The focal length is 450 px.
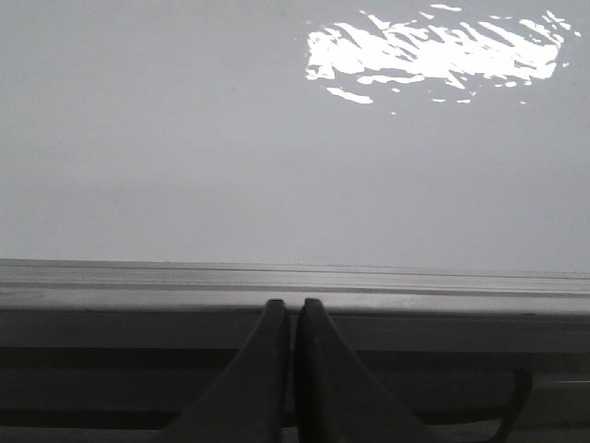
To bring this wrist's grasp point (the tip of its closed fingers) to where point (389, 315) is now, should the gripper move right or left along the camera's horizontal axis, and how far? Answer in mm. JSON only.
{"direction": "right", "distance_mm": 37}

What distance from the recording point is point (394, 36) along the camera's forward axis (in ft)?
0.68

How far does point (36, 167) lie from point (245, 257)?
9.3 centimetres

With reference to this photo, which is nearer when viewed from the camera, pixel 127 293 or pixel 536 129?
pixel 127 293

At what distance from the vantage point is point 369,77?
0.20 metres

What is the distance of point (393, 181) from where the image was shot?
0.648 ft

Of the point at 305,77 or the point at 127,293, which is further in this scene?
the point at 305,77

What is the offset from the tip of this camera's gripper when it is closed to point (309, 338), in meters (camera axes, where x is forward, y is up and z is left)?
(-0.025, 0.006, -0.003)

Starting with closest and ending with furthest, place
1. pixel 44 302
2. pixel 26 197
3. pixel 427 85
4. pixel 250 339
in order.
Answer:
pixel 250 339 < pixel 44 302 < pixel 26 197 < pixel 427 85

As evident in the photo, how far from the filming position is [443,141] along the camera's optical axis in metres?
0.20

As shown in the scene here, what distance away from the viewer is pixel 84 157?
0.19m

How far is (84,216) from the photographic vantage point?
0.19 meters

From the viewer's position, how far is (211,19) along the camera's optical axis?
20.0 centimetres

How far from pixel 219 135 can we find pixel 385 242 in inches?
3.32

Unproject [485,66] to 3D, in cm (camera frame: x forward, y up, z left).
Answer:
(21.0, 6.2, -8.7)

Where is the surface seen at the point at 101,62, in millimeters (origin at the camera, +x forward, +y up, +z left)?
(194, 60, 82)

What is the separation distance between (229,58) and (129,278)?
10.1 centimetres

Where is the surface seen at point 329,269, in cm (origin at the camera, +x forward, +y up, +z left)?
(19.0, -2.8, -1.4)

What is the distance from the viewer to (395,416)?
67mm

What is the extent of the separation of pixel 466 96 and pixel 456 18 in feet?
0.12

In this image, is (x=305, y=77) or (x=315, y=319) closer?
(x=315, y=319)

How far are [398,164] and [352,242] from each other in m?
0.04

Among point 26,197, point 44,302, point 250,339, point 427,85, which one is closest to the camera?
point 250,339

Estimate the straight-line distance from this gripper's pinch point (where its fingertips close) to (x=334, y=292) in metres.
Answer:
0.07

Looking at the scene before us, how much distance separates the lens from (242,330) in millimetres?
175

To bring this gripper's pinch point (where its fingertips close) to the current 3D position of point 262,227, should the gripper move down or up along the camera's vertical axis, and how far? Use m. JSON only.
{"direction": "up", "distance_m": 0.023}

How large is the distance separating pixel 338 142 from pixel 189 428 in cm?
15.2
